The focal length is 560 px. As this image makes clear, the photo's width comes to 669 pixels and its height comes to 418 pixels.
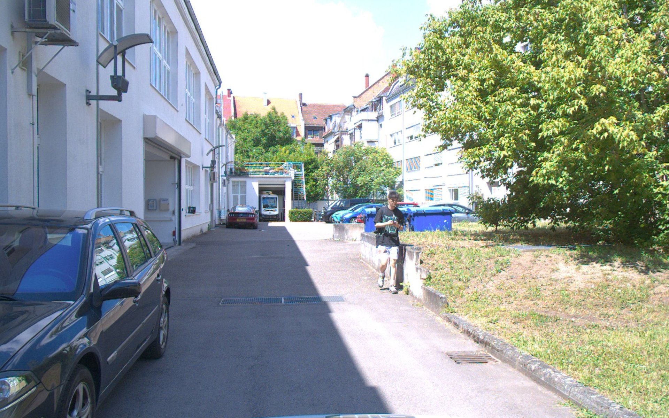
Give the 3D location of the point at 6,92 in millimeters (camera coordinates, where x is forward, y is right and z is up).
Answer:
(6949, -4119, 1333)

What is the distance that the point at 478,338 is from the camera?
665 cm

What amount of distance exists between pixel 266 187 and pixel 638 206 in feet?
158

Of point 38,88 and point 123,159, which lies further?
point 123,159

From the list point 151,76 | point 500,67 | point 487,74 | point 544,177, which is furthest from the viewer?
point 151,76

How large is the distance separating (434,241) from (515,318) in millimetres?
4220

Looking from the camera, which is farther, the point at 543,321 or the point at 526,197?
the point at 526,197

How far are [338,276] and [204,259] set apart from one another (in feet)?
18.6

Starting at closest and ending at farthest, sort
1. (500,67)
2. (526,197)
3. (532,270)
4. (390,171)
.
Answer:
(532,270) → (500,67) → (526,197) → (390,171)

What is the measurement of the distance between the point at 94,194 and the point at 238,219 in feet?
76.5

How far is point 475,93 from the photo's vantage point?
33.0ft

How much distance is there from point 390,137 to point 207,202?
3621cm

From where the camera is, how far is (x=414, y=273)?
9647 mm

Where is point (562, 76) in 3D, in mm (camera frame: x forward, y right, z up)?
(7499, 2972, 1645)

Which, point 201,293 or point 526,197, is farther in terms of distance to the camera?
point 526,197

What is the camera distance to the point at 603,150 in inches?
347

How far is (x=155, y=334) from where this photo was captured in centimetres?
533

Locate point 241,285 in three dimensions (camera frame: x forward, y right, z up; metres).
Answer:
(11.24, -1.97, -1.52)

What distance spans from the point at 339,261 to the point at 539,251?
21.5 ft

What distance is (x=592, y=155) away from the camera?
359 inches

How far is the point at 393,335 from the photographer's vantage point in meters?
7.04

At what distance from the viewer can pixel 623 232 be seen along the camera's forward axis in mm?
10350

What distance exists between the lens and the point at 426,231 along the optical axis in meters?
14.4
